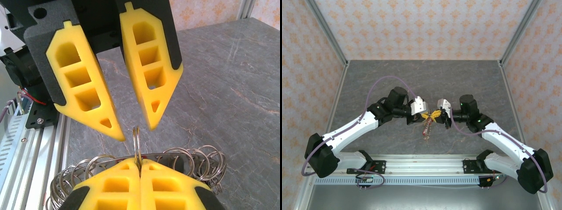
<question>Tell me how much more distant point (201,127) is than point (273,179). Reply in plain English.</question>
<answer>Depth-wise, point (201,127) exceeds point (273,179) by 80 mm.</answer>
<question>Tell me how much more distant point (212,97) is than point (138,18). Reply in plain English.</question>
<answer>Depth-wise, point (212,97) exceeds point (138,18) by 313 mm.</answer>
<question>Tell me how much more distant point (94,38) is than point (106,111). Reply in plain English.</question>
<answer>Depth-wise, point (94,38) exceeds point (106,111) by 35 mm.</answer>
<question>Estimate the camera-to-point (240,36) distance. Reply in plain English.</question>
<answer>Point (240,36) appears at a camera distance of 591 mm.</answer>
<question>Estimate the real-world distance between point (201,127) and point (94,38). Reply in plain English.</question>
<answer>Point (201,127) and point (94,38) sit about 286 mm from each other.</answer>
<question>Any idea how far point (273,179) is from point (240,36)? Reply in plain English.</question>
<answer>The vector from point (273,179) to point (240,36) has a length of 501 mm.</answer>
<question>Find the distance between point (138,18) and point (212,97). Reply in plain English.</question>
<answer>The distance of point (138,18) from point (212,97) is about 356 mm.</answer>
